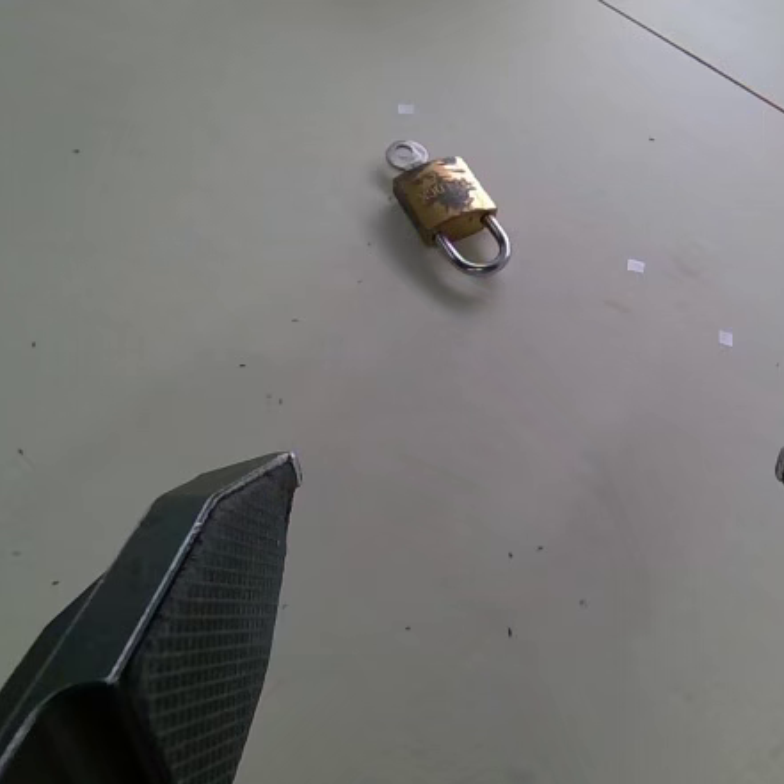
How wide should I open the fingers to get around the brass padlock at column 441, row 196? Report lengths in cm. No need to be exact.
2 cm
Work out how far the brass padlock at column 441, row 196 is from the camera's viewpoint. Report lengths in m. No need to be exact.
0.19 m
